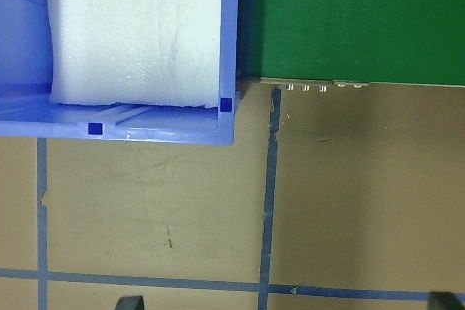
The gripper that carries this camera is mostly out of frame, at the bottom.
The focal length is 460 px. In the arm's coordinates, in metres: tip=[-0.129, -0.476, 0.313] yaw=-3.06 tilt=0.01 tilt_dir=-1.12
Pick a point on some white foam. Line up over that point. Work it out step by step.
White foam: pixel (134, 5)
Going straight down, the gripper lands at: (262, 164)
Error right in the picture ≈ -0.116 m
Error up in the picture ≈ 0.156 m
Picture right, in the arm's axes = (cos(yaw), sin(yaw)) = (cos(-3.06), sin(-3.06)) = (-0.997, -0.082)
Picture up, in the arm's axes = (-sin(yaw), cos(yaw)) = (0.082, -0.997)
Move = error right × picture right + error up × picture up = -0.116 × (-0.997, -0.082) + 0.156 × (0.082, -0.997) = (0.128, -0.146) m
New position = tip + move = (-0.129, -0.476) + (0.128, -0.146) = (-0.001, -0.622) m
Length of the move = √(0.128² + (-0.146)²) = 0.194 m
Lined up to begin with (within 0.02 m)? 0.194 ≥ 0.02, so no
